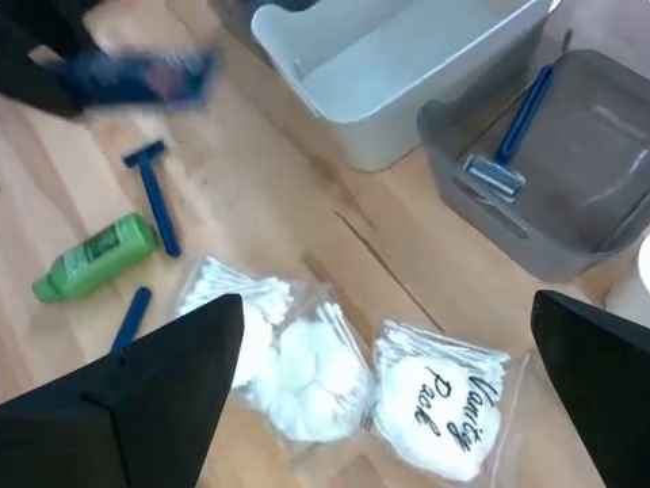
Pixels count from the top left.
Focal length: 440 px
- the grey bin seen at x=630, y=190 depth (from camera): 0.290 metres
